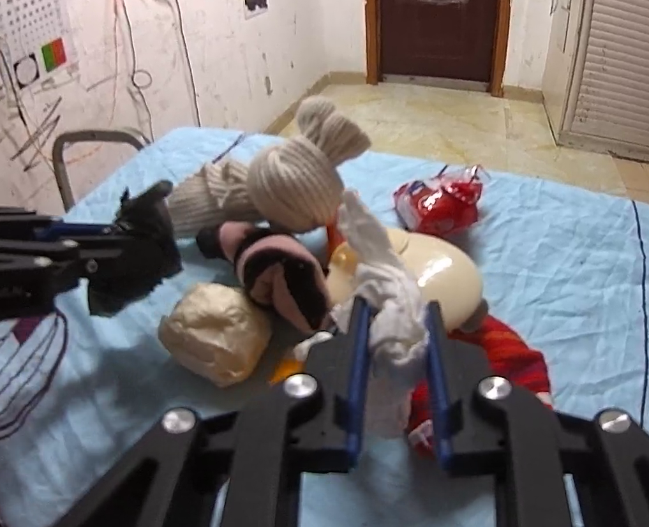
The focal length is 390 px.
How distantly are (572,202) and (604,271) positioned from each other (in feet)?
0.223

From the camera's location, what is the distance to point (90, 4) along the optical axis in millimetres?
762

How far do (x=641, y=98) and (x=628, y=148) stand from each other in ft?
0.934

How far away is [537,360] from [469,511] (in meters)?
0.074

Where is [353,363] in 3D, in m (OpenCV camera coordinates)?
(0.007, 0.025, 0.095)

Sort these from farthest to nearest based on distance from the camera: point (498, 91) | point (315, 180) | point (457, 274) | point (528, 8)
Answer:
point (498, 91), point (528, 8), point (315, 180), point (457, 274)

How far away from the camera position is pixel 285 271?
172mm

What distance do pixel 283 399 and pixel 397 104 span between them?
2280 mm

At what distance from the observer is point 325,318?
0.578 feet

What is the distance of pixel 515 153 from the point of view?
5.343ft

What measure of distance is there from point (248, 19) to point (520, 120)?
1.521 m

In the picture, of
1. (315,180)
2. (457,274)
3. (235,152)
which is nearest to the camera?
(457,274)

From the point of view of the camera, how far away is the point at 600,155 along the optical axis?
5.097 feet

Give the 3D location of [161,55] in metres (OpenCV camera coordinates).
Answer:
(-0.574, -0.658, 1.094)

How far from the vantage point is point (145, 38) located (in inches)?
39.46

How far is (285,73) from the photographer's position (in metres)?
1.924

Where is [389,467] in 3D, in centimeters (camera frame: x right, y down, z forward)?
(2.4, 8.8, 15.0)

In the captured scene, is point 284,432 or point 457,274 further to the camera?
point 457,274

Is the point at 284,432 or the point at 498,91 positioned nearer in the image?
the point at 284,432

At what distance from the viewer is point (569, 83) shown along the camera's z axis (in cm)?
142.5

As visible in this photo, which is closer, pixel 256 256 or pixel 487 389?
pixel 487 389

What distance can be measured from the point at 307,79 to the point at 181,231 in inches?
87.77

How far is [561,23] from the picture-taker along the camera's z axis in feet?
4.769
